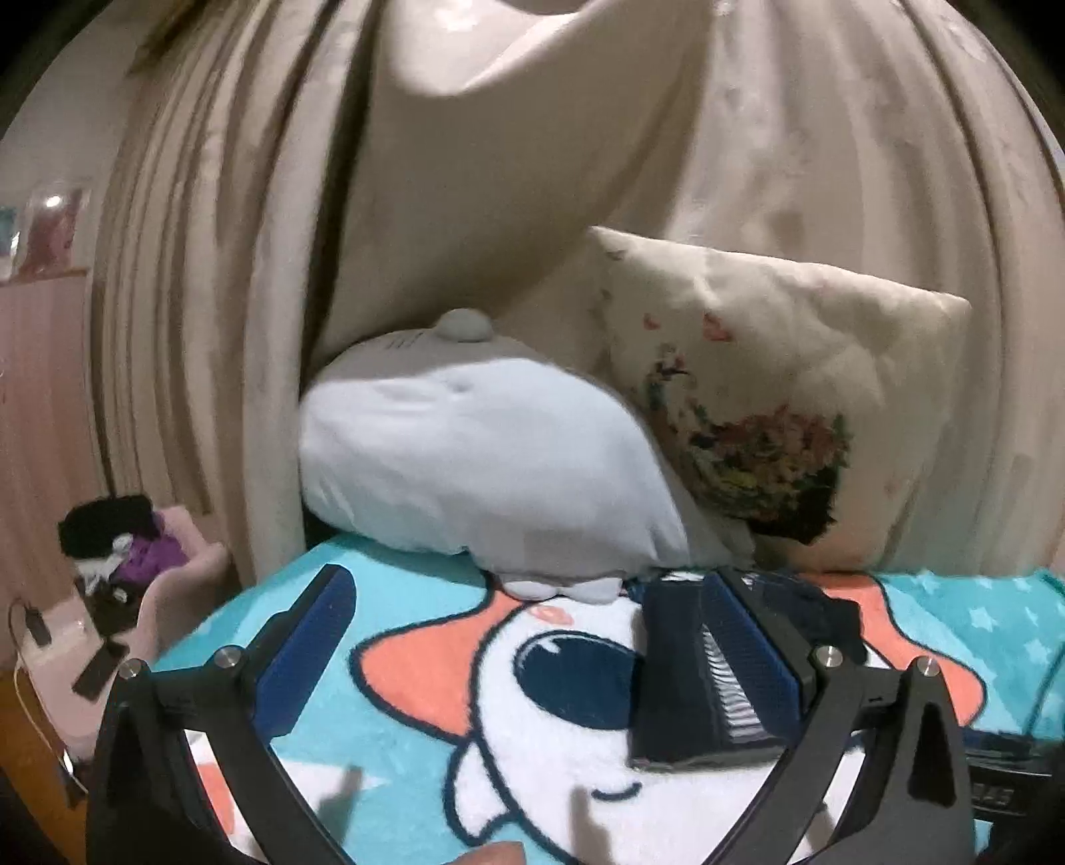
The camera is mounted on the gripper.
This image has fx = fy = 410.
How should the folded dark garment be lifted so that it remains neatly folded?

Support it from underneath, keeping it level.

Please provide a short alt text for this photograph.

A gripper faces a bed with a colourful cartoon blanket, a plush cushion and a decorated pillow in front of beige curtains.

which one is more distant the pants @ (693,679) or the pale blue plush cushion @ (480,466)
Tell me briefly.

the pale blue plush cushion

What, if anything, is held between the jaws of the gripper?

Nothing; the jaws are open.

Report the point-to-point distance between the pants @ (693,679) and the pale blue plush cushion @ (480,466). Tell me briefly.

Approximately 21.1 cm.

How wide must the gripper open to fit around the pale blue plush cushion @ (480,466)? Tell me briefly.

Around 18.8 cm, I'd say.

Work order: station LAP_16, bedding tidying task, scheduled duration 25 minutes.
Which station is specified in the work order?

LAP_16

